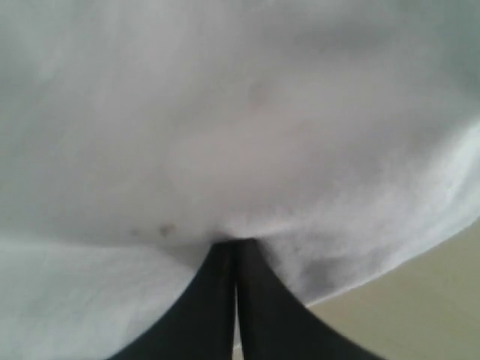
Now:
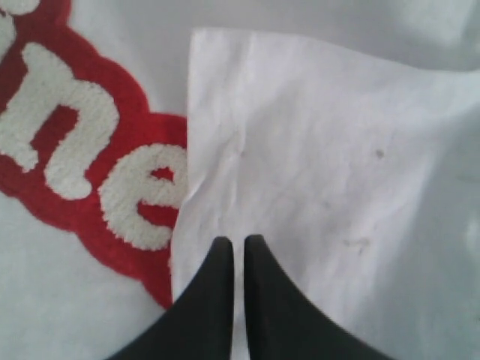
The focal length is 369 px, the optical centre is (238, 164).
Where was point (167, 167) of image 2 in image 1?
out of view
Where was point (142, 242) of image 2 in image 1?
out of view
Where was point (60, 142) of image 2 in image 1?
out of view
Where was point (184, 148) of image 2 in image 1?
out of view
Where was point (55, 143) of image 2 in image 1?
out of view
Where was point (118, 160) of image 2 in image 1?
out of view
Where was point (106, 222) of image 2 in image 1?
out of view
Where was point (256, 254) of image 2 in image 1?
on the gripper
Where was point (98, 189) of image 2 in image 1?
out of view
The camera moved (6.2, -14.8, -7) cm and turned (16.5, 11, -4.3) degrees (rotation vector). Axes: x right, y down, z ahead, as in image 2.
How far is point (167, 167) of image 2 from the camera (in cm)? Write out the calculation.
Same point in image 1: out of view, so can't triangulate
Depth ≈ 14.6 cm
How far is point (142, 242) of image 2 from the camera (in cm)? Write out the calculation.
Same point in image 1: out of view, so can't triangulate
Depth ≈ 15.0 cm
